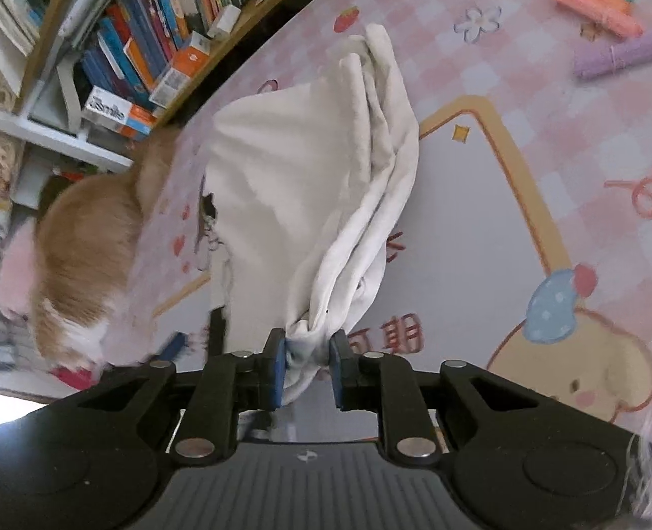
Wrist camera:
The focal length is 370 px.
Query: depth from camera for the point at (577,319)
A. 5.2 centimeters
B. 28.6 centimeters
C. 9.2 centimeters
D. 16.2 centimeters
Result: D
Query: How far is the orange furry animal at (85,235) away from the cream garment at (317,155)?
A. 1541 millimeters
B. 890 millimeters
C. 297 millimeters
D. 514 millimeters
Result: D
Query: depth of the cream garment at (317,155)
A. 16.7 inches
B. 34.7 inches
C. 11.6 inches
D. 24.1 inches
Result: C
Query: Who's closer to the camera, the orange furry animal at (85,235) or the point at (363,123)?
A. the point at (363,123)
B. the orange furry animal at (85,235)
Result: A
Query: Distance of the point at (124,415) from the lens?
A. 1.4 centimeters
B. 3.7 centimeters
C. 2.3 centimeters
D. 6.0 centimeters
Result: D
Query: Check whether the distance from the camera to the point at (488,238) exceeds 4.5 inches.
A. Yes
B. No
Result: A
